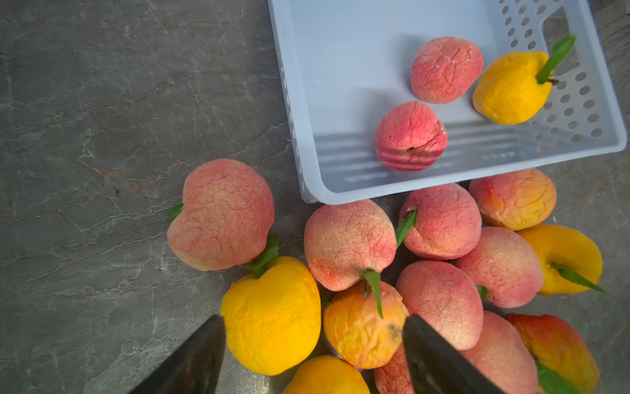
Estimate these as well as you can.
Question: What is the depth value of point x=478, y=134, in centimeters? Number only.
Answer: 27.8

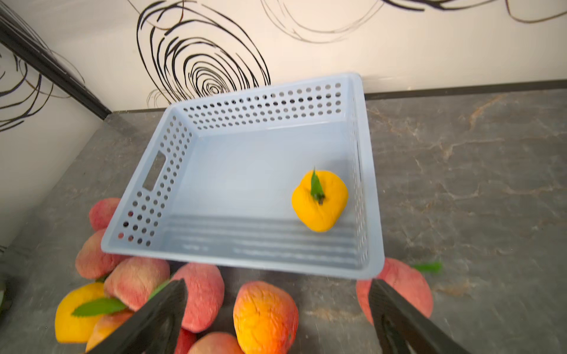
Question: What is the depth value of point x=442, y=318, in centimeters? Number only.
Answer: 20.1

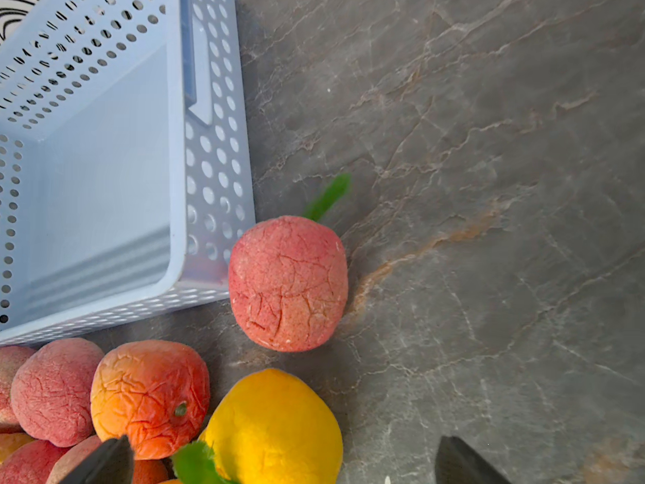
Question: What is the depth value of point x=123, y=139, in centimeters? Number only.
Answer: 31.3

